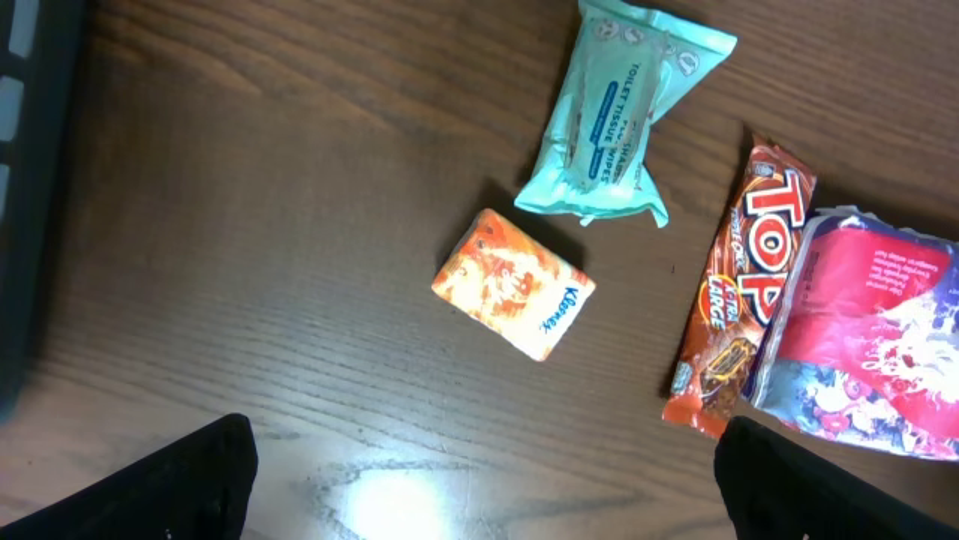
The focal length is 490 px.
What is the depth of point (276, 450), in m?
0.281
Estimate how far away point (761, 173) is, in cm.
27.7
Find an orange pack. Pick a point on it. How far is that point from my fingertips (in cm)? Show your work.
Where the fingertips would meet: pixel (478, 443), depth ≈ 9.5 cm
Orange pack: pixel (513, 285), depth ≈ 25.7 cm
Forward = object depth - fingertip depth = 25.7 - 9.5 = 16.2 cm
Right of the fingertips ≈ 1.6 cm
Down from the fingertips ≈ -2.6 cm
Total distance = √(forward² + right² + down²) = √(16.2² + 1.6² + (-2.6)²) = 16.5 cm
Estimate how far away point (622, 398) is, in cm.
30.3
